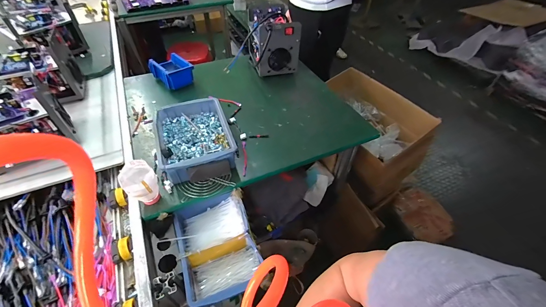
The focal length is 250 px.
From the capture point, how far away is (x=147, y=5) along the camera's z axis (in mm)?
1438

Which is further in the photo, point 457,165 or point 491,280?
point 457,165

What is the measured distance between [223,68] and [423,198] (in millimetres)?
1180

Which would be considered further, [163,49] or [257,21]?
[163,49]

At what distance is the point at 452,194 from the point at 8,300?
81.51 inches

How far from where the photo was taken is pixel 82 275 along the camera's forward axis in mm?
126

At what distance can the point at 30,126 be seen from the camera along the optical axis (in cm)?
62.9

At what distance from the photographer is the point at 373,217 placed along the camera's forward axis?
956 millimetres

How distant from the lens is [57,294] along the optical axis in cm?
52.6

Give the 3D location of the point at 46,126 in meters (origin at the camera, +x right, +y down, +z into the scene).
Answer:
(-0.594, -0.070, 0.669)

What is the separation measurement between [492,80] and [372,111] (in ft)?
5.64

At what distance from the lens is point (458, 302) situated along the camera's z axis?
18.2 centimetres

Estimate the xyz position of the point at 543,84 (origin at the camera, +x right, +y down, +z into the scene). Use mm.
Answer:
(2055, -527, 1932)

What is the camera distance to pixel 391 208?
1278 mm

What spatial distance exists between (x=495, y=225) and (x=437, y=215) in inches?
24.75

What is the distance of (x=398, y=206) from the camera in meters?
1.30

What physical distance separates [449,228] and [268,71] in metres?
1.14

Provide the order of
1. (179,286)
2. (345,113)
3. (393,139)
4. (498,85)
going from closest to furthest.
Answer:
(179,286)
(345,113)
(393,139)
(498,85)

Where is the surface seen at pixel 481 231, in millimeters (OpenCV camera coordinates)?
(1309, 488, 1601)

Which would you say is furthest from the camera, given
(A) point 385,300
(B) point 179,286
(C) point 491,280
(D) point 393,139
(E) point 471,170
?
(E) point 471,170

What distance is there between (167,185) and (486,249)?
189.8 cm

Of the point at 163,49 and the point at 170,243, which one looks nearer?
the point at 170,243

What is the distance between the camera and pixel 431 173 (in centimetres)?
169.9
